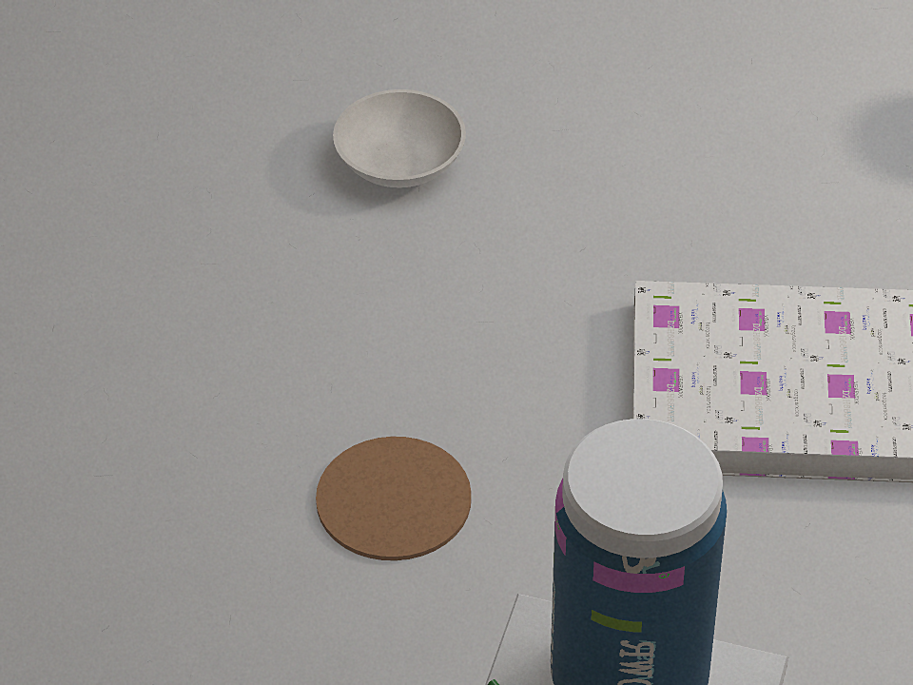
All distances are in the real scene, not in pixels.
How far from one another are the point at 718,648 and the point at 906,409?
1.478ft

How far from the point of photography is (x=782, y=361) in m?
1.671

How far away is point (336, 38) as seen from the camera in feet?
6.299

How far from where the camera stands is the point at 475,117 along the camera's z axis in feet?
6.108

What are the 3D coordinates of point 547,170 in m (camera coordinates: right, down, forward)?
(0.062, -0.118, 1.825)

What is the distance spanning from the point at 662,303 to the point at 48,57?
50.3 cm

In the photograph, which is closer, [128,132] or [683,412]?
[683,412]

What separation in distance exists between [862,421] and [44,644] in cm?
51.3

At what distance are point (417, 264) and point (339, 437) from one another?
0.517ft

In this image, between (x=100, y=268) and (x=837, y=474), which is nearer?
(x=837, y=474)

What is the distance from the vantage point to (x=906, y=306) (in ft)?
5.585

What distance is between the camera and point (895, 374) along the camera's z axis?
166.3 cm

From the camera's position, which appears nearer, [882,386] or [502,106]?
[882,386]

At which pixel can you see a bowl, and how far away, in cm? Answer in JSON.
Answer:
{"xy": [399, 137], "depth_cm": 184.2}

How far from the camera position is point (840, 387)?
5.432ft

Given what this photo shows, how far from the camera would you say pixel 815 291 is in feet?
5.617

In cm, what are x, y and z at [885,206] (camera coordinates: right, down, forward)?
(29.0, -9.2, 179.8)

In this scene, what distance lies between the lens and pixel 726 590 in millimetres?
1579
